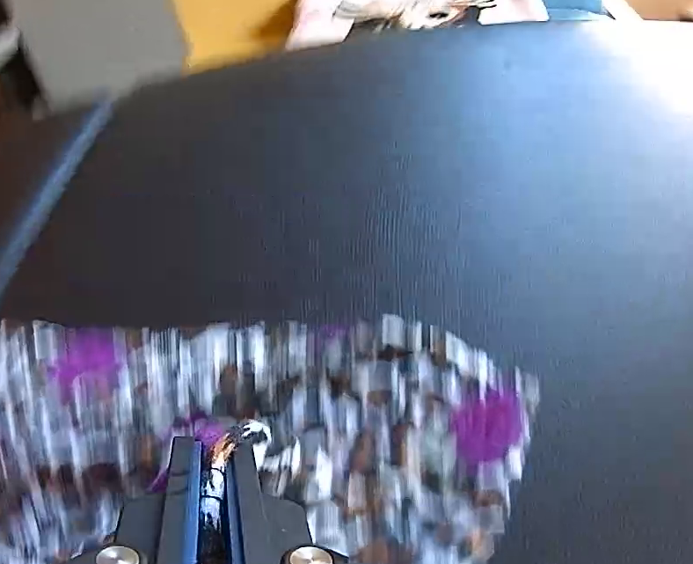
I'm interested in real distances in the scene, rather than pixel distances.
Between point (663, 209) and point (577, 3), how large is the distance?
731 mm

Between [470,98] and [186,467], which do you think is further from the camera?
[470,98]

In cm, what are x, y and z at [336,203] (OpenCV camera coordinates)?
(-0.4, -3.8, 26.8)

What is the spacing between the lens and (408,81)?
1.089 ft

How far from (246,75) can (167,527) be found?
36.9 cm

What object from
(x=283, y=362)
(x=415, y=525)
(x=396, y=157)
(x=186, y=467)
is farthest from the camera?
(x=396, y=157)

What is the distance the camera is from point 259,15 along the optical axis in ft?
2.872

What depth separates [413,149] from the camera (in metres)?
0.285

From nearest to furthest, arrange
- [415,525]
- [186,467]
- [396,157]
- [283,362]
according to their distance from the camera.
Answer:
[186,467] → [415,525] → [283,362] → [396,157]

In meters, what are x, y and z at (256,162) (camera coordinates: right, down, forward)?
(-0.050, -0.069, 0.306)

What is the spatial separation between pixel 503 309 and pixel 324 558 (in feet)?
0.497

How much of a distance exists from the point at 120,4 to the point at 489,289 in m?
0.966

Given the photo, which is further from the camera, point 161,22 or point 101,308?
point 161,22

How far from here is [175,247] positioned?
27.1 cm

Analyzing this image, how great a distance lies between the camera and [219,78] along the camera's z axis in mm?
395

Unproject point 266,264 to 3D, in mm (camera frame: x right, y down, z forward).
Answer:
(-37, -8, 249)

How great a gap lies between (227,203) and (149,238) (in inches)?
1.86

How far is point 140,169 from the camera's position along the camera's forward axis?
1.087 feet

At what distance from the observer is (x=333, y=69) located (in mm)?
363

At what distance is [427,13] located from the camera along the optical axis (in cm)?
66.0

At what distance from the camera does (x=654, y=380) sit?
0.573 feet

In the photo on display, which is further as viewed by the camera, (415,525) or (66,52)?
(66,52)

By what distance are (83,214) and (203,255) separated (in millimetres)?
111
